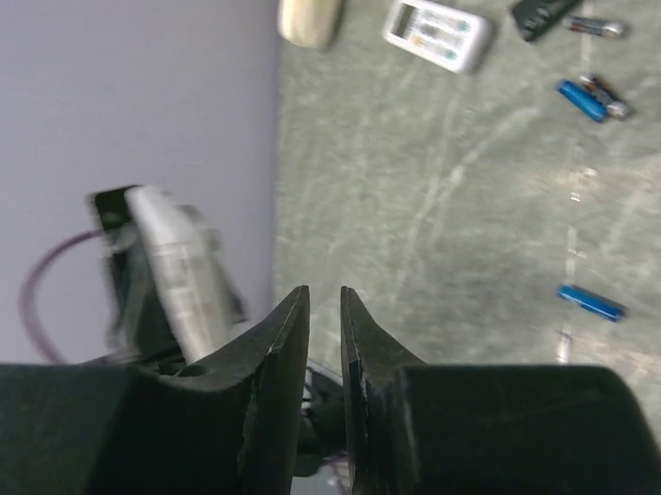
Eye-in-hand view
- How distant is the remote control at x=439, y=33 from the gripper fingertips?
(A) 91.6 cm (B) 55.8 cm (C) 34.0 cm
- C
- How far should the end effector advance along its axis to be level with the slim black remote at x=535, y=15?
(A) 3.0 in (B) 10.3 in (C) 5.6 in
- B
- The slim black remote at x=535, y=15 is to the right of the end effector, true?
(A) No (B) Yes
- B
